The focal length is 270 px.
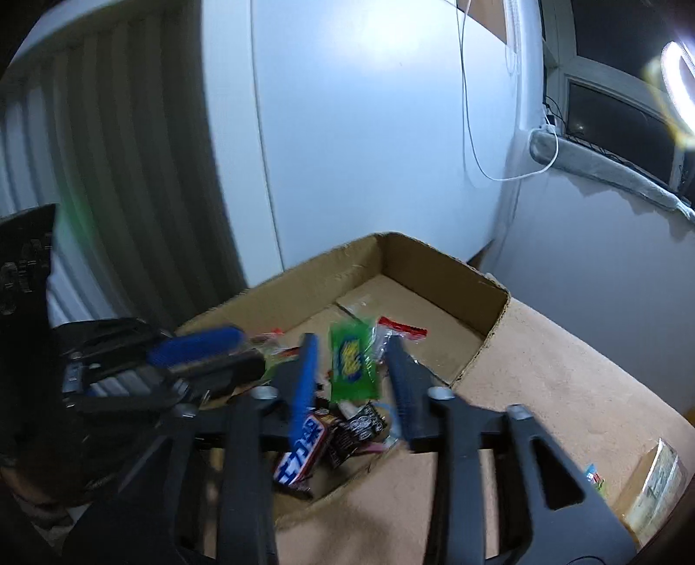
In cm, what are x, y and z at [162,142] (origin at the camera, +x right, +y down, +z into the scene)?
(-20.7, -14.6, 21.6)

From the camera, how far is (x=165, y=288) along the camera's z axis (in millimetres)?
297

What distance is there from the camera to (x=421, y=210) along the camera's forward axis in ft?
1.221

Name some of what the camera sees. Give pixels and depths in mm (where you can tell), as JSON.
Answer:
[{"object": "tan tabletop", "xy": [564, 391], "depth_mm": 179}, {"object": "clear package", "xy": [655, 486]}, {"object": "dark wrapper", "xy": [360, 430], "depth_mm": 158}, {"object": "dangling white cable", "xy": [469, 130]}, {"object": "green snack packet", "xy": [353, 365]}, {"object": "blue-and-white bar", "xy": [301, 452]}]

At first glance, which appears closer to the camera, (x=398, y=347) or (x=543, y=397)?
(x=398, y=347)

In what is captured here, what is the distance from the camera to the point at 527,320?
0.846ft

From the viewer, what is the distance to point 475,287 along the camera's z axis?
0.779 feet

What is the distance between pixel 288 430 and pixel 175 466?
0.034 m

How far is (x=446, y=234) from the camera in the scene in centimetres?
45.9

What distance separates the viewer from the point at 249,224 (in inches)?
7.99

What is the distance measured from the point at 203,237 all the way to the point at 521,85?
73.8 cm

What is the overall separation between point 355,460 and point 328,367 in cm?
9.1

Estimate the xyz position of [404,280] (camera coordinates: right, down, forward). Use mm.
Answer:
(65, 7, 311)

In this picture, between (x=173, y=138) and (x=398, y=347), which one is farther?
(x=173, y=138)

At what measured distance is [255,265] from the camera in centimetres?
22.4

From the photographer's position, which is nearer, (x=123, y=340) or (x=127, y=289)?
(x=123, y=340)

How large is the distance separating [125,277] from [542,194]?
0.833m

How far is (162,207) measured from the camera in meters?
0.252
